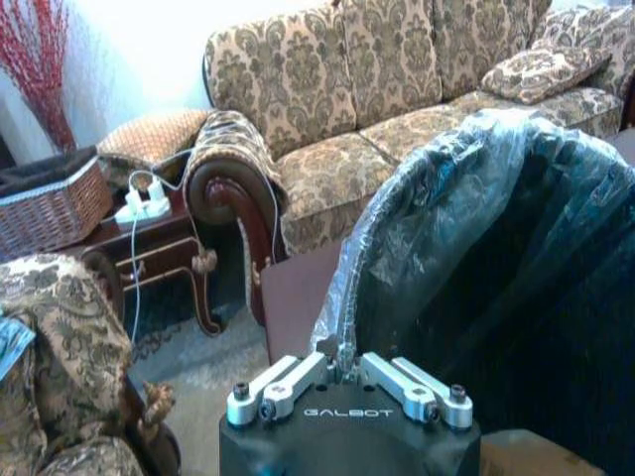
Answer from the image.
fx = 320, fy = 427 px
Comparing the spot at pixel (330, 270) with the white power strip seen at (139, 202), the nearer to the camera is the spot at pixel (330, 270).
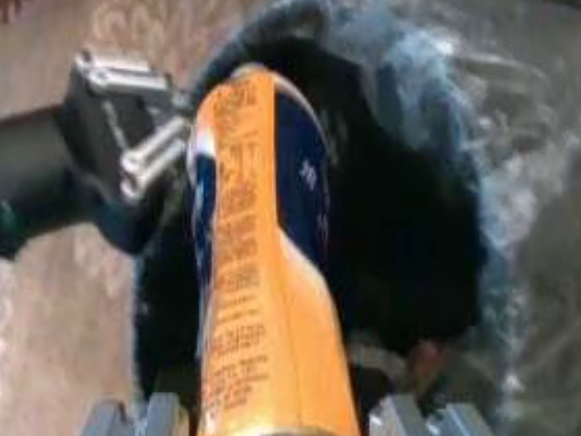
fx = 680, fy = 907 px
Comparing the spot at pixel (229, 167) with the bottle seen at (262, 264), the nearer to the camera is the bottle seen at (262, 264).
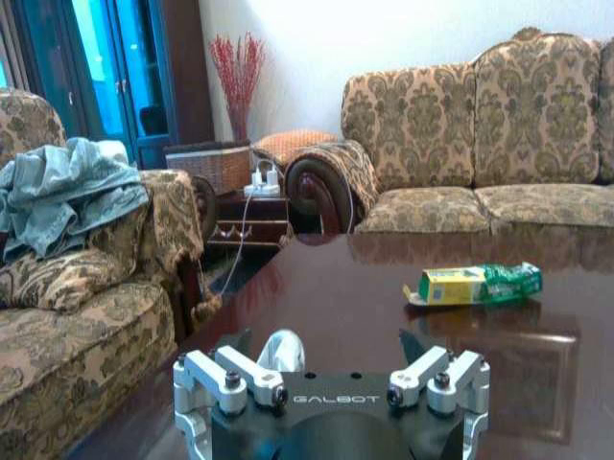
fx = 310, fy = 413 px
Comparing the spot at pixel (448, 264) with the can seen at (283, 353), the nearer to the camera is the can seen at (283, 353).
